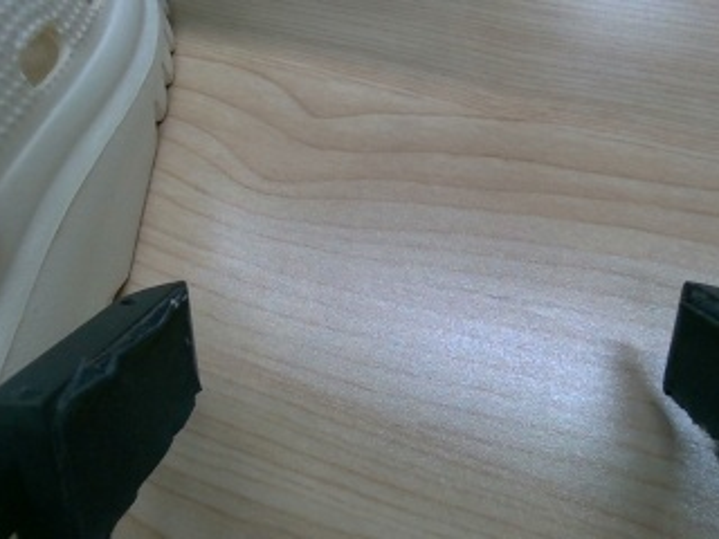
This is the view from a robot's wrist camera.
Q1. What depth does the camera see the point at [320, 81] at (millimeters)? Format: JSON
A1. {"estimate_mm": 153}

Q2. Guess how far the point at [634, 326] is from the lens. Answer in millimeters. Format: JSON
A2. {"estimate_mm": 107}

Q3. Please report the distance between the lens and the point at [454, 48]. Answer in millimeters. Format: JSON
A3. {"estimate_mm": 151}

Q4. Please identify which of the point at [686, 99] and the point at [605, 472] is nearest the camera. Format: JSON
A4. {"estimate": "point at [605, 472]"}

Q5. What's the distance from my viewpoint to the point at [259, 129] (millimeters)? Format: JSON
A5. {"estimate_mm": 149}

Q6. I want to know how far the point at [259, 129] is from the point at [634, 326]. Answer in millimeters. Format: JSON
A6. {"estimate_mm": 115}

